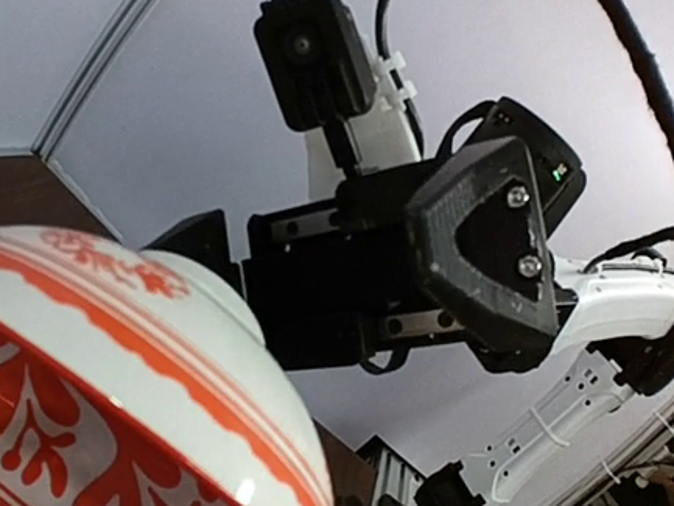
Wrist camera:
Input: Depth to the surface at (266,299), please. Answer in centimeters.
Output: About 21 centimeters
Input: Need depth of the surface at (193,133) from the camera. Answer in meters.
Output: About 0.73 meters
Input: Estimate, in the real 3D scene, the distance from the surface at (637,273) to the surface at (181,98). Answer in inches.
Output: About 25 inches
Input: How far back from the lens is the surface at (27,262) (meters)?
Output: About 0.06 meters
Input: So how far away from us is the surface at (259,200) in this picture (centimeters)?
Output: About 73 centimeters
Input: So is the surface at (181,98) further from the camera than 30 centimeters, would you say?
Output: Yes
